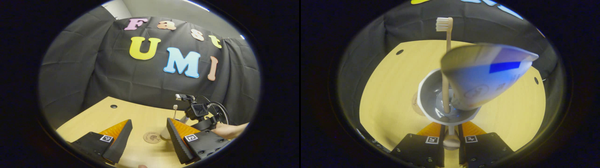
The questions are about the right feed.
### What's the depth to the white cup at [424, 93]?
Approx. 9.4 cm

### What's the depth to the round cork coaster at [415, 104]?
Approx. 20.2 cm

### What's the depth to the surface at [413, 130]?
Approx. 16.6 cm

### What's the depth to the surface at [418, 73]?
Approx. 25.7 cm

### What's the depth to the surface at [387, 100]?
Approx. 20.4 cm

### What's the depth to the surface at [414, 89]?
Approx. 22.8 cm

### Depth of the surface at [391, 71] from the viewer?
Approx. 26.7 cm

